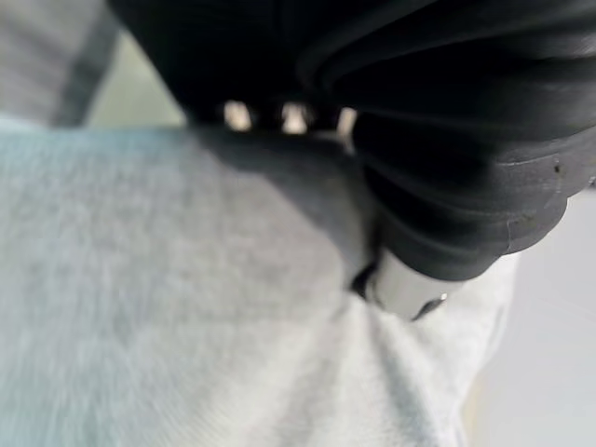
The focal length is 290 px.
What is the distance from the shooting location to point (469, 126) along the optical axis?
0.212 feet

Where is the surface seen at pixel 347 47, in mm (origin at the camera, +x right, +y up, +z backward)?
(11, 47, -72)

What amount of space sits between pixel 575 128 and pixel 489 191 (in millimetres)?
20

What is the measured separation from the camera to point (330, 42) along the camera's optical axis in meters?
0.069

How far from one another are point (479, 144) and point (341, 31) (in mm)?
42

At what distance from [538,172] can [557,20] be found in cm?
3.5

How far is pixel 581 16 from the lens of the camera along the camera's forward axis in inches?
2.26

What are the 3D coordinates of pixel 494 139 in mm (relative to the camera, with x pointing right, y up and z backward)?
(42, 22, -65)

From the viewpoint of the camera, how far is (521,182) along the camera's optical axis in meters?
0.074

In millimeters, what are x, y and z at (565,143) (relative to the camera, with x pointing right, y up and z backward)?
(63, 23, -70)

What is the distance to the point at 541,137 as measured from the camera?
6.3cm

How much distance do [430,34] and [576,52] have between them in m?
0.026

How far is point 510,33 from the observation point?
52 millimetres

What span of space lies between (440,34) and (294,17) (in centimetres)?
3.8

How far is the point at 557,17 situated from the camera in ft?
0.172

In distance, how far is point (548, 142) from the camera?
67mm

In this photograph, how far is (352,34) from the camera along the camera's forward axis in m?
0.064
